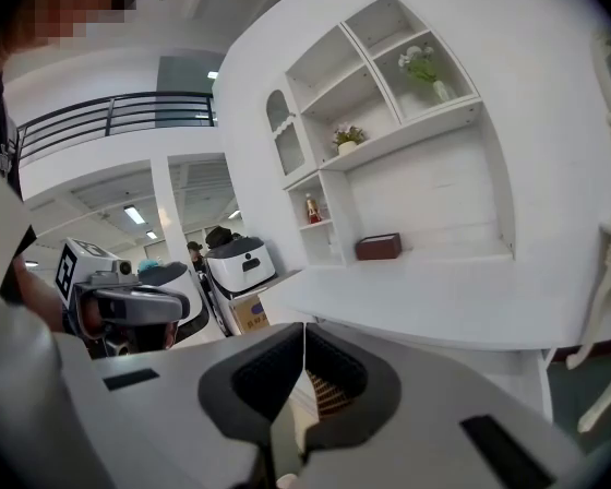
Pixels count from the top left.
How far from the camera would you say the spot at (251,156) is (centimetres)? 153.0cm
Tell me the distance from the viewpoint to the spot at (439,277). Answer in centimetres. 43.8cm
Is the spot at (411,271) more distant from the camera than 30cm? Yes
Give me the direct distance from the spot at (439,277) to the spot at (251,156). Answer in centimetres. 178.3cm
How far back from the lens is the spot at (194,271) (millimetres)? 1643mm
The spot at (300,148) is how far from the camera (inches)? 31.1in
